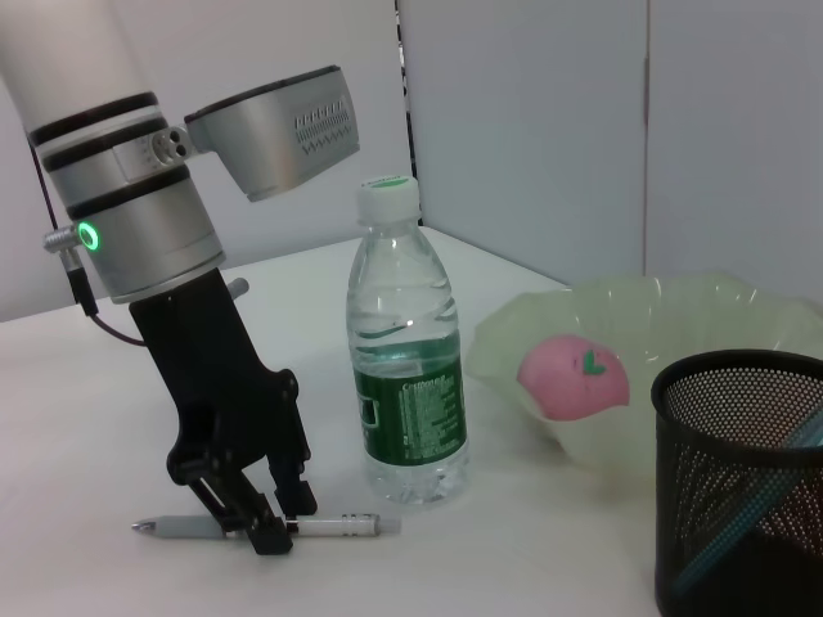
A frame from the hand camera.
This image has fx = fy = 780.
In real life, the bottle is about 7.1 inches long.
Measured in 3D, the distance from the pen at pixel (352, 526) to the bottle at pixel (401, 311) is 4.7 inches.
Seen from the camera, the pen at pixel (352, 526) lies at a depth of 16.3 inches.
